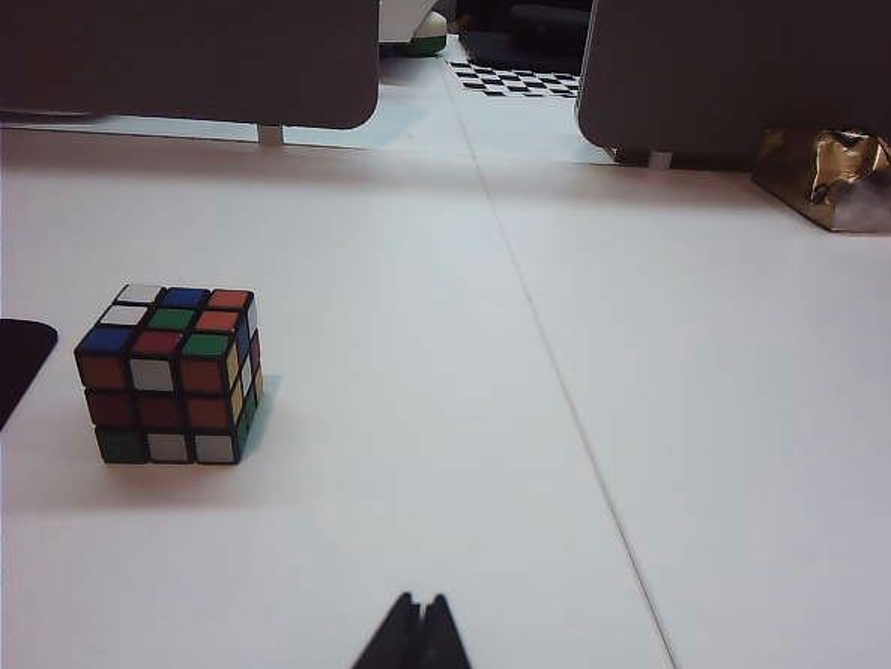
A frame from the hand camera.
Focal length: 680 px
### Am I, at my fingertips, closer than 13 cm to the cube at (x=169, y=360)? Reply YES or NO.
NO.

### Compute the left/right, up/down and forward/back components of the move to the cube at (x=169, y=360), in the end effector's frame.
Left 12.1 cm, down 6.0 cm, forward 16.6 cm.

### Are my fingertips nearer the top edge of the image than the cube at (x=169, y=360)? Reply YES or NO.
NO.

